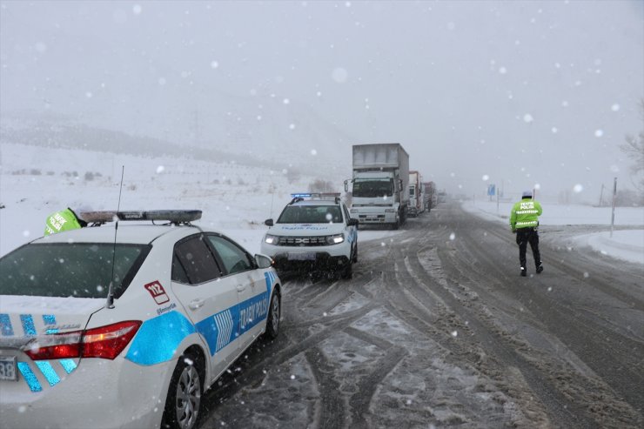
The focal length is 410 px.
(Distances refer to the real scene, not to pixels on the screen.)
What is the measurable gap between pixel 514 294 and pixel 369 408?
16.9 ft

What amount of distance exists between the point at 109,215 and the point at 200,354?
2.38 m

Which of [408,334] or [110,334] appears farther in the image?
[408,334]

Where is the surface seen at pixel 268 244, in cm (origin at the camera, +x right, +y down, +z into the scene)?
(-111, 61, 853)

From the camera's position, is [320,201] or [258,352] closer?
[258,352]

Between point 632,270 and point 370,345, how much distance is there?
8.64 meters

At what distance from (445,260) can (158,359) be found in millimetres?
9863

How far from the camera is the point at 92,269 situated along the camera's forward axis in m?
2.87

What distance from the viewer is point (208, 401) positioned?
354 centimetres

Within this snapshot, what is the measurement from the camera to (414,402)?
3486 millimetres

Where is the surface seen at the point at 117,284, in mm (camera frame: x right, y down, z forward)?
(-1339, 455, 2693)

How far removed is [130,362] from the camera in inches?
91.6

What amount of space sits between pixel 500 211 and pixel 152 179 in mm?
46930

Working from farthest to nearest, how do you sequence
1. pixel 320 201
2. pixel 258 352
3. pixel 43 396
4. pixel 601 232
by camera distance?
1. pixel 601 232
2. pixel 320 201
3. pixel 258 352
4. pixel 43 396

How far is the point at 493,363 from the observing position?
14.1 feet

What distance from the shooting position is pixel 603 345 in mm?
4863

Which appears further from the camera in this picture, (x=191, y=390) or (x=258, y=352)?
(x=258, y=352)

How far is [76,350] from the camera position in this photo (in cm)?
221

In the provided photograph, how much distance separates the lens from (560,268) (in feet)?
33.7

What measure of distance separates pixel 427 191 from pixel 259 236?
28.4m

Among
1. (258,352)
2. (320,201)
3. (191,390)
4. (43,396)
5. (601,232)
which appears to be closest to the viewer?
(43,396)

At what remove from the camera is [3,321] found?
90.2 inches

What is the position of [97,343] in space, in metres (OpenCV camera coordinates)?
(-1.22, 0.70, 2.25)
